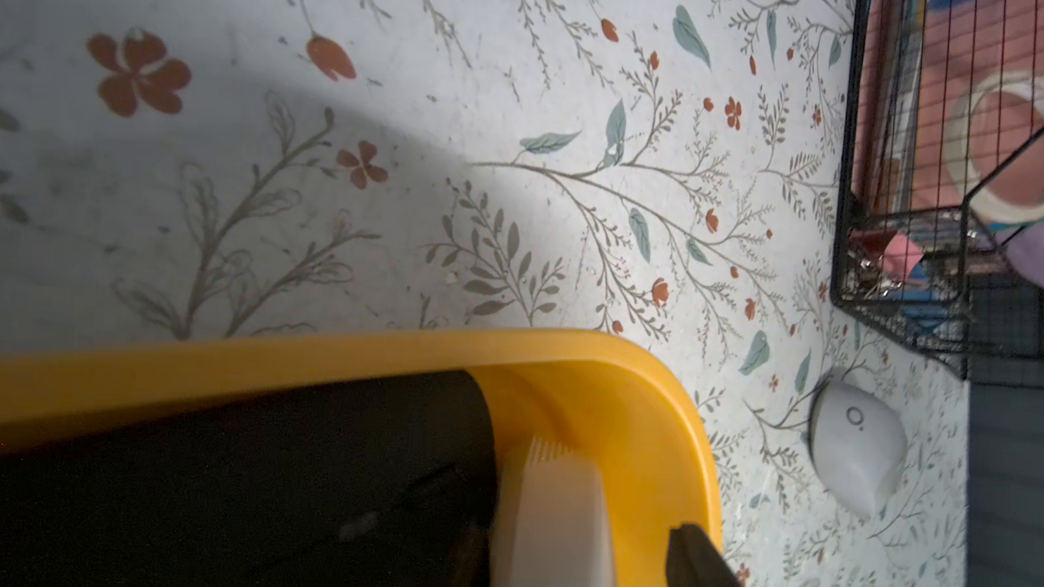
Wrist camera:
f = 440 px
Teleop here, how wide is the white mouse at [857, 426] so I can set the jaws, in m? ~0.071 meters
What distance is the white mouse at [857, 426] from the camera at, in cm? ~27.9 centimeters
